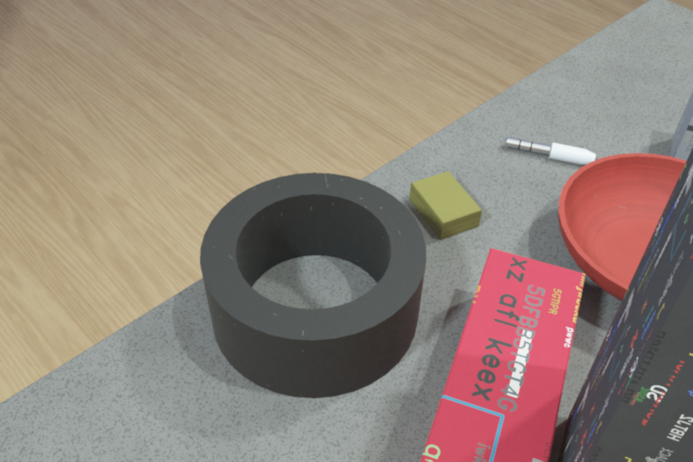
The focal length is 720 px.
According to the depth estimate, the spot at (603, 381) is 26.0 centimeters from the camera.
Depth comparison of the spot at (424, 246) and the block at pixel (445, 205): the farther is the block at pixel (445, 205).
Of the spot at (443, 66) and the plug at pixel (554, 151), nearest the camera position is the plug at pixel (554, 151).
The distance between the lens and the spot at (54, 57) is 215.9 centimeters.
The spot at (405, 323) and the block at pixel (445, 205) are 10.3 centimeters apart.
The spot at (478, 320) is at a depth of 33.5 centimeters.
